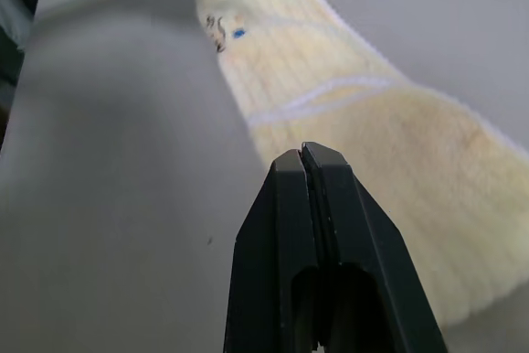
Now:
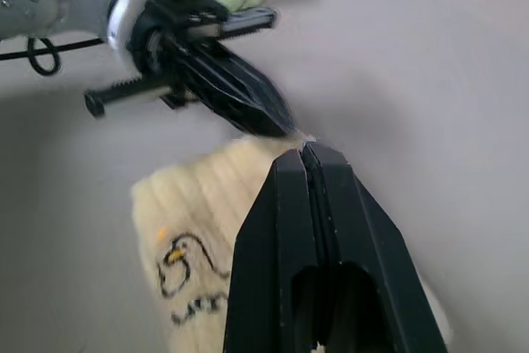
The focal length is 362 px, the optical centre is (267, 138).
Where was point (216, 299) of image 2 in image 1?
hidden
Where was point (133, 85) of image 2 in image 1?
moved
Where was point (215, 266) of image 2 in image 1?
hidden
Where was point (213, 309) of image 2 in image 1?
hidden
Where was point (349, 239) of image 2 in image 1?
on the gripper
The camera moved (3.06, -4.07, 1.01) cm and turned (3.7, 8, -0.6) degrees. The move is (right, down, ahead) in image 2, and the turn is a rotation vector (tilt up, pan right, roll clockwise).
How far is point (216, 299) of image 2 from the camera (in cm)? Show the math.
Same point in image 1: hidden, so can't triangulate
Depth ≈ 17.1 cm
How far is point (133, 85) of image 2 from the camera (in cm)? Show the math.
Same point in image 1: it moved, so can't triangulate
Depth ≈ 18.8 cm
